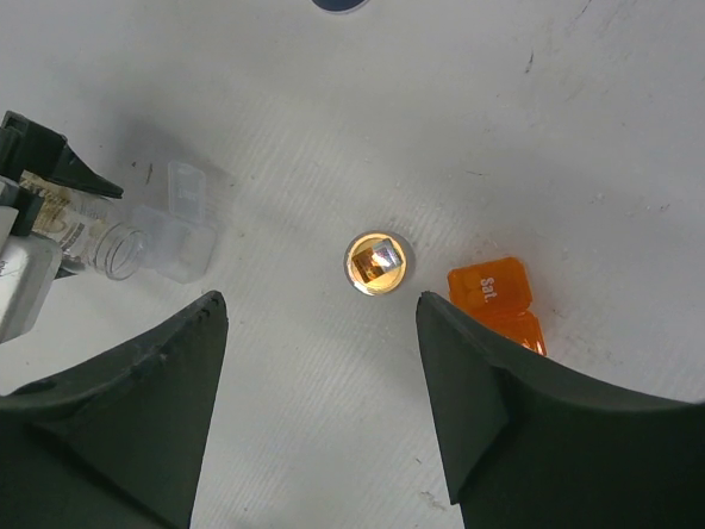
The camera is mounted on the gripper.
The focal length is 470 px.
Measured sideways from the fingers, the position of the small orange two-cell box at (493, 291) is 9.0 centimetres to the right.
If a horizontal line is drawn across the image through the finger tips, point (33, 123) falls above it.
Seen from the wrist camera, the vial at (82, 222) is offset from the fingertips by 14.3 centimetres to the left.
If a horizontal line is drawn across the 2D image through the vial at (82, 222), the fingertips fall below it.
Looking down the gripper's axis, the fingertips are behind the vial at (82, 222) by 10.2 centimetres.
